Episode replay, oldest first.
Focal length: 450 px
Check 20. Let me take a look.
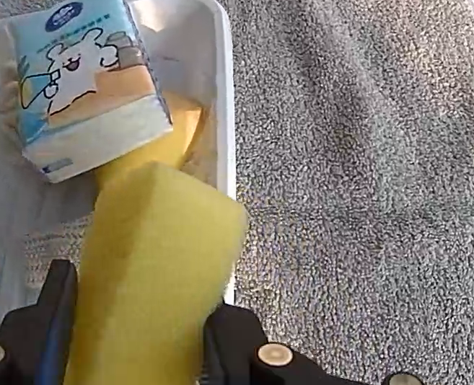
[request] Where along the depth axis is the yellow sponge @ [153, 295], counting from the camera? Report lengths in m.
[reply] I'd say 0.095 m.
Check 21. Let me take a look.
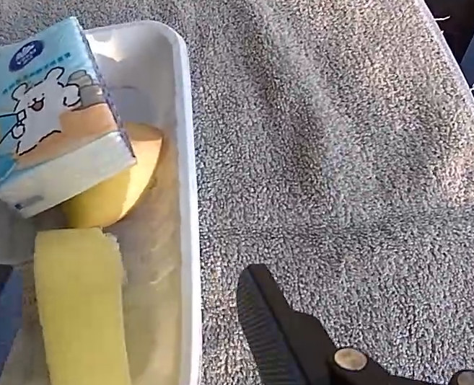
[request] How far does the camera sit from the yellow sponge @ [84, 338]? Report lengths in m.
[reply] It's 0.121 m away.
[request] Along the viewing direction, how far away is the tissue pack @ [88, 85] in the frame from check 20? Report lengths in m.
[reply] Roughly 0.142 m.
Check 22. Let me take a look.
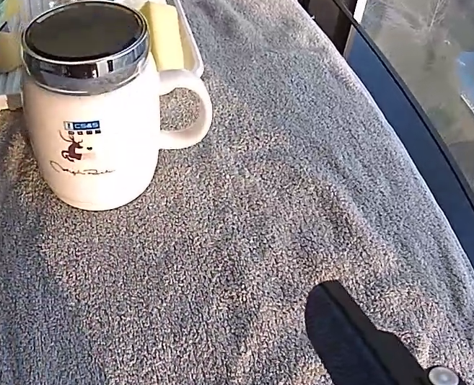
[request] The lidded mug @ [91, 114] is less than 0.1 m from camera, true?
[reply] no
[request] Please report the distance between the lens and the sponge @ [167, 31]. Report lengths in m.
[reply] Close to 0.336 m.
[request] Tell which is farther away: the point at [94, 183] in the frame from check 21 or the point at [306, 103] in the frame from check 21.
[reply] The point at [306, 103] in the frame from check 21 is further away.
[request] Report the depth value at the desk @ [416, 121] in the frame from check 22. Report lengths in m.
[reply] Close to 0.415 m.
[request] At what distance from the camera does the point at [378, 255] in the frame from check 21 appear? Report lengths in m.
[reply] The point at [378, 255] in the frame from check 21 sits about 0.193 m away.
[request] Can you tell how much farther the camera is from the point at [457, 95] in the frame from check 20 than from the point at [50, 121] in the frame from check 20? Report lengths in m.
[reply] About 0.072 m.
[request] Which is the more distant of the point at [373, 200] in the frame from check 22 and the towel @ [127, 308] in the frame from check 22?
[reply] The point at [373, 200] in the frame from check 22 is further.
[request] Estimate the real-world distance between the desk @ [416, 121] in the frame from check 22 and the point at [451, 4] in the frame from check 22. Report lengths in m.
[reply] Around 0.507 m, point to point.
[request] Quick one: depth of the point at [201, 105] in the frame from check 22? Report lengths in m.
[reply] I'd estimate 0.287 m.
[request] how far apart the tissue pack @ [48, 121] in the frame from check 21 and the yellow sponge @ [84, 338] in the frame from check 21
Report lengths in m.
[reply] roughly 0.079 m
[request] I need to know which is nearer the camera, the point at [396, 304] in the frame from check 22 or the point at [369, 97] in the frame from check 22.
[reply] Looks like the point at [396, 304] in the frame from check 22.
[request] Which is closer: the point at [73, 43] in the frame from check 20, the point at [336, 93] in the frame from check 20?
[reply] The point at [73, 43] in the frame from check 20 is closest.
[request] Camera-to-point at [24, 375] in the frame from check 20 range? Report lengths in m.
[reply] 0.070 m, roughly.
